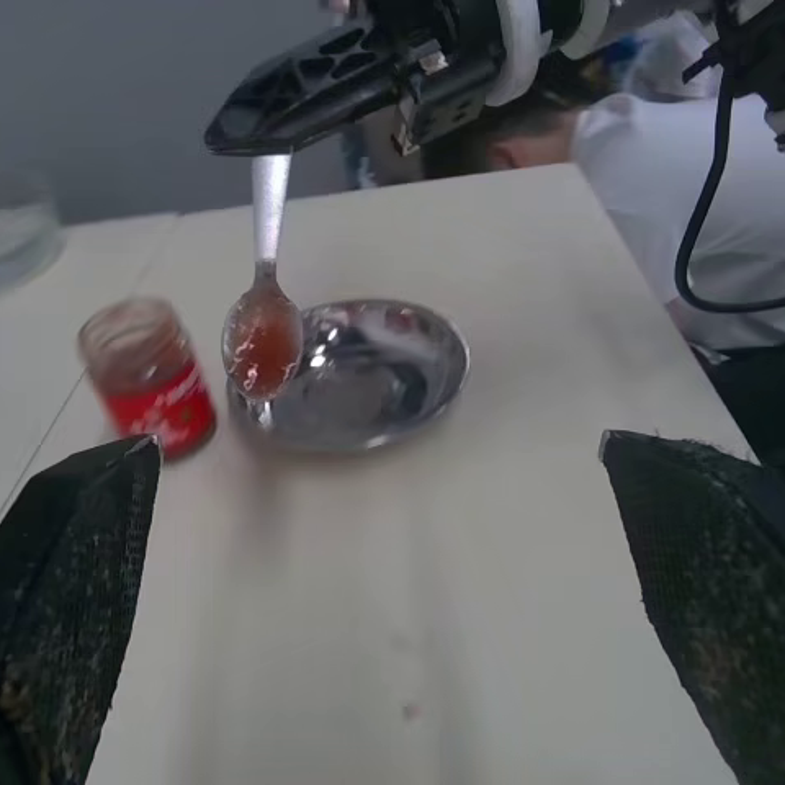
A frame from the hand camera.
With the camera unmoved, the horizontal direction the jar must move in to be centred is right.
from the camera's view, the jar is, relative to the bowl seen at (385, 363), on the left.
